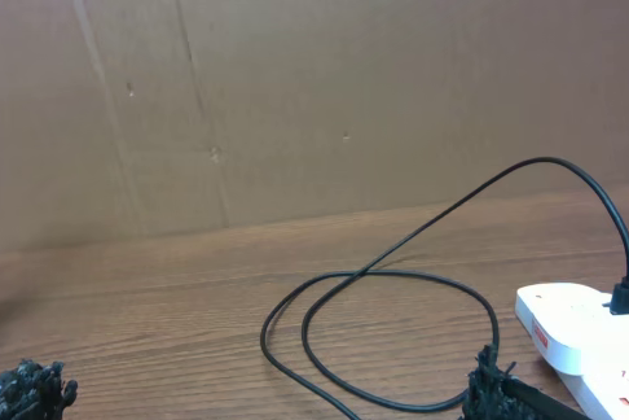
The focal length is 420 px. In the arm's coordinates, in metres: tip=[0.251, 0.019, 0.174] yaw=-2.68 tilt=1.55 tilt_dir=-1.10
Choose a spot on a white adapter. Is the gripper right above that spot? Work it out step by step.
White adapter: pixel (602, 349)
Going straight down, the gripper lands: below the picture
Offset right in the picture: about 0.189 m
Offset up in the picture: about 0.137 m
Picture right, in the arm's axes = (cos(yaw), sin(yaw)) = (cos(-2.68), sin(-2.68)) = (-0.895, -0.445)
Picture up, in the arm's axes = (-sin(yaw), cos(yaw)) = (0.445, -0.895)
Move = offset right * picture right + offset up * picture up = 0.189 * (-0.895, -0.445) + 0.137 * (0.445, -0.895) = (-0.108, -0.207) m
New position = tip + move = (0.251, 0.019) + (-0.108, -0.207) = (0.143, -0.188) m
Length of the move = sqrt((-0.108)^2 + (-0.207)^2) = 0.233 m
Lined up (within 0.02 m)? 0.233 >= 0.02, so no
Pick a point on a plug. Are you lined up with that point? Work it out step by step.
Plug: pixel (625, 302)
Going straight down, the gripper lands: below the picture
Offset right in the picture: about 0.211 m
Offset up in the picture: about 0.153 m
Picture right, in the arm's axes = (cos(yaw), sin(yaw)) = (cos(-2.68), sin(-2.68)) = (-0.895, -0.445)
Picture up, in the arm's axes = (-sin(yaw), cos(yaw)) = (0.445, -0.895)
Move = offset right * picture right + offset up * picture up = 0.211 * (-0.895, -0.445) + 0.153 * (0.445, -0.895) = (-0.121, -0.231) m
New position = tip + move = (0.251, 0.019) + (-0.121, -0.231) = (0.130, -0.212) m
Length of the move = sqrt((-0.121)^2 + (-0.231)^2) = 0.261 m
Lined up (within 0.02 m)? 0.261 >= 0.02, so no
